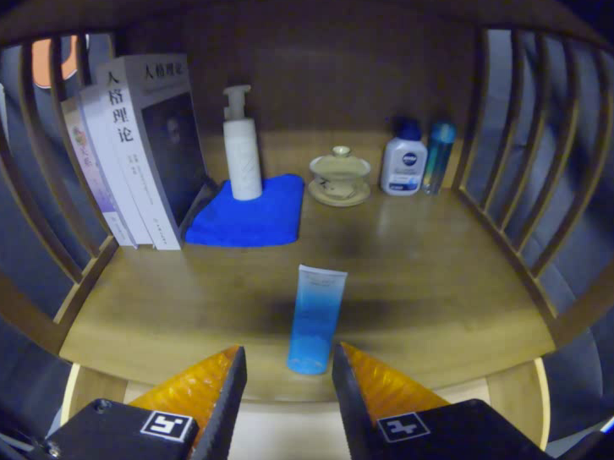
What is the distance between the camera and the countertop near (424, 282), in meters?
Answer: 0.258m
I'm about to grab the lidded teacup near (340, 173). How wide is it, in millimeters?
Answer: 73mm
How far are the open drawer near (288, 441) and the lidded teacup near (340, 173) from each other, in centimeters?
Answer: 33.7cm
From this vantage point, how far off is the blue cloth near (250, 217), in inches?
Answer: 12.8in
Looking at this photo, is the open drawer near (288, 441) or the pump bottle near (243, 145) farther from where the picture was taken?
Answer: The pump bottle
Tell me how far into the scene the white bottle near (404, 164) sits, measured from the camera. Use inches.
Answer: 13.8in
